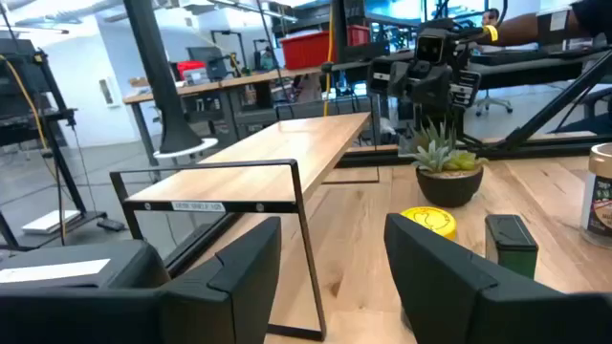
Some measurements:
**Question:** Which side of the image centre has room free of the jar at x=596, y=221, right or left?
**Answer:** left

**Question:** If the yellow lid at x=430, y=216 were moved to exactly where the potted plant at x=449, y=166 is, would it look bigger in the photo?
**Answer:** no

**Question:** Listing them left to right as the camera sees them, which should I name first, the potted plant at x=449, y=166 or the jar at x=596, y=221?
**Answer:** the potted plant

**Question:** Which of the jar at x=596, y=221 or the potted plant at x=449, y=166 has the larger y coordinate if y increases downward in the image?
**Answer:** the jar

